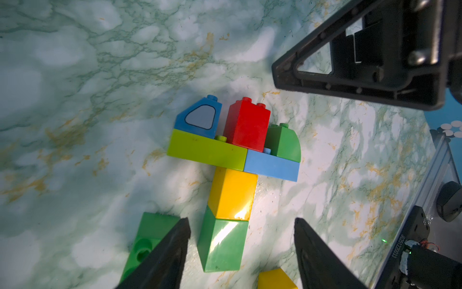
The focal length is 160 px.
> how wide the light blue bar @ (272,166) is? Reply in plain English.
It measures about 1.9 centimetres.
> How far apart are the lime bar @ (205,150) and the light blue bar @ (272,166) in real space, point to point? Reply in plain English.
~6.8 centimetres
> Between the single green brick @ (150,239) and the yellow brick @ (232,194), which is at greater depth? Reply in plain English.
That would be the yellow brick.
